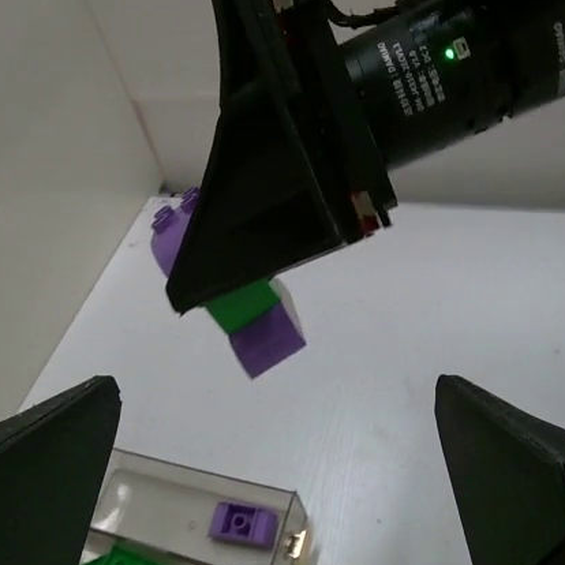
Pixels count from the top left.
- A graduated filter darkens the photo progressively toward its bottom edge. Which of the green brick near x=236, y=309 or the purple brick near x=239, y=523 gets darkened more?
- The purple brick.
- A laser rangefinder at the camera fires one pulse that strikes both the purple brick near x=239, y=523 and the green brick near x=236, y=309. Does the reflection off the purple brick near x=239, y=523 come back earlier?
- No.
